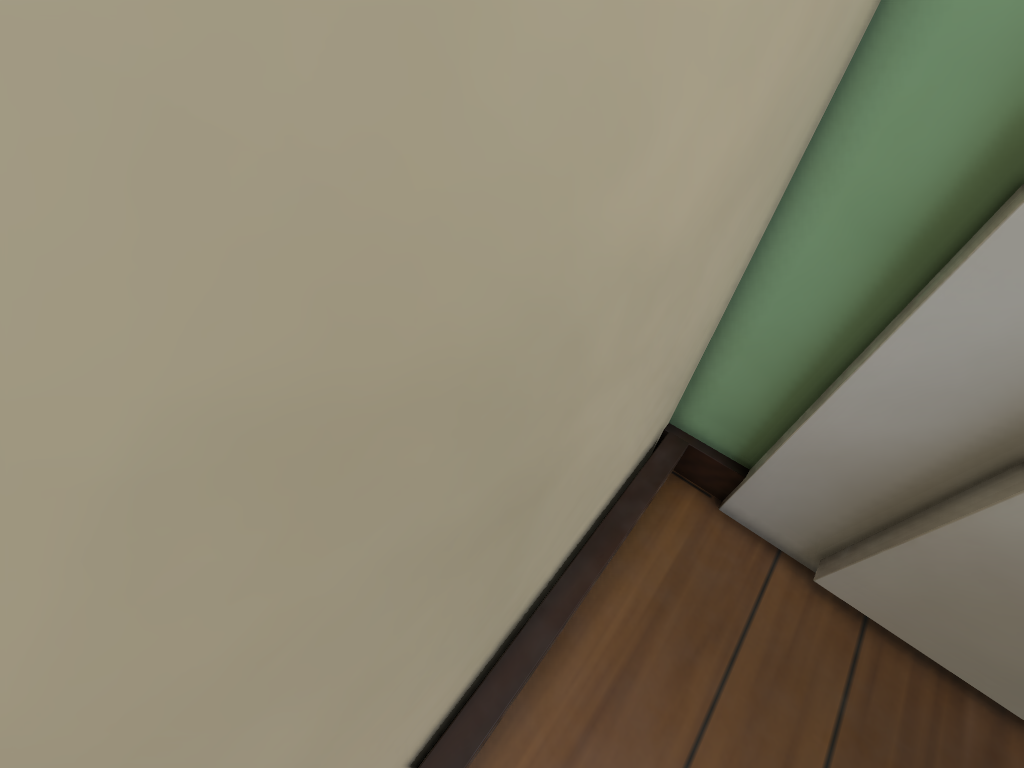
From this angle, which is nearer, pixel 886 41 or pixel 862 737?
pixel 886 41

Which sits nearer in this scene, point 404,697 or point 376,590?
point 376,590

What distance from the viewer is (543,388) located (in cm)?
16.9

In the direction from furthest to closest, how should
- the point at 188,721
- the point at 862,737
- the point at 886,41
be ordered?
the point at 862,737 > the point at 886,41 > the point at 188,721

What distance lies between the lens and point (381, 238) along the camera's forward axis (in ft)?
0.236

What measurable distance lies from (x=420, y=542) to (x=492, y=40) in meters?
0.158

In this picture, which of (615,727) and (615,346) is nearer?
(615,346)

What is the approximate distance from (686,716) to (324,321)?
703mm

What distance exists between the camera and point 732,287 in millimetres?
449

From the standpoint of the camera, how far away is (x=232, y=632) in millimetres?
96

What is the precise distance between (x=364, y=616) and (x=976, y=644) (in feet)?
2.395

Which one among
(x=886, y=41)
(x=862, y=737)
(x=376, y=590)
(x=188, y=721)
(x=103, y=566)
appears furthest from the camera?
(x=862, y=737)

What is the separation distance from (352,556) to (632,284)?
0.554 feet

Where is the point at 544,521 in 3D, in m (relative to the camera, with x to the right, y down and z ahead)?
(0.028, 0.117, 0.314)

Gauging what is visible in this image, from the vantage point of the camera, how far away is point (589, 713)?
518 millimetres

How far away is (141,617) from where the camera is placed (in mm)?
74

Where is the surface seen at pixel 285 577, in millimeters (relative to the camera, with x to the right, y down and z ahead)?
(-62, 53, 101)

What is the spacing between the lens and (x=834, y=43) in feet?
0.803

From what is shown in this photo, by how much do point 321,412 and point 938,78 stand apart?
19.06 inches

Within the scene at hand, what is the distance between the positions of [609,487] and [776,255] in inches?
13.88

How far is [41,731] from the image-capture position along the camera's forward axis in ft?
0.231

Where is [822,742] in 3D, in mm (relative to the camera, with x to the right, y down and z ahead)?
(411, 475, 492)

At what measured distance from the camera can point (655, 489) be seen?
62.2 cm
